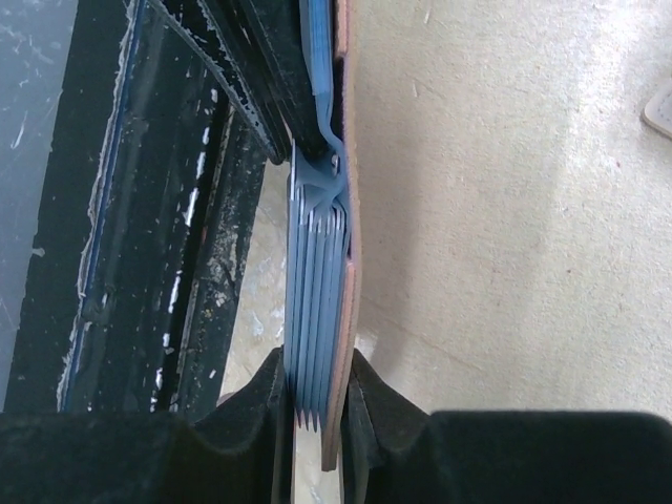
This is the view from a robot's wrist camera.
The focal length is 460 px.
How far does the camera sit from pixel (49, 141)? Tell me briefly.
Close to 26.6 cm.
How far does the camera sit from pixel (149, 75)? Tell me briefly.
Close to 24.1 cm.
How far does the camera sit from pixel (335, 263)? Tell me briefly.
Close to 10.1 cm.
How far does the camera sit from pixel (401, 194)? Tell me briefly.
Close to 18.9 cm.
